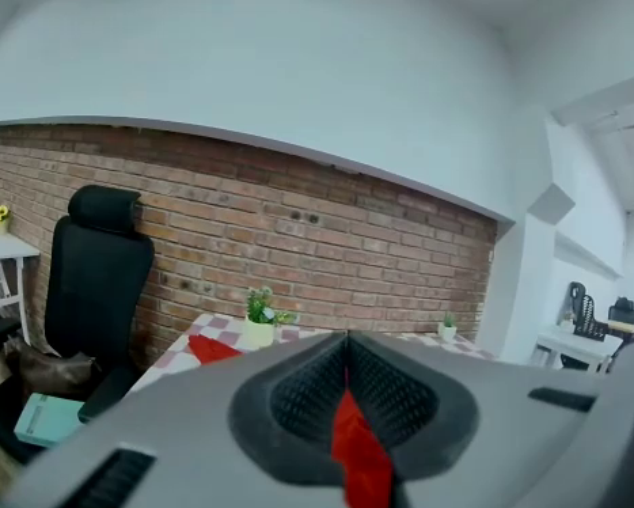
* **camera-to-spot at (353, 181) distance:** 818 mm.
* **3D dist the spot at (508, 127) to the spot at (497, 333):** 1216 mm.
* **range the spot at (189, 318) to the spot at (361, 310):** 718 mm.
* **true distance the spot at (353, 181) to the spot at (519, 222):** 950 mm.
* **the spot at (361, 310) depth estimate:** 871 mm.
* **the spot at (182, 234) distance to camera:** 748 mm.
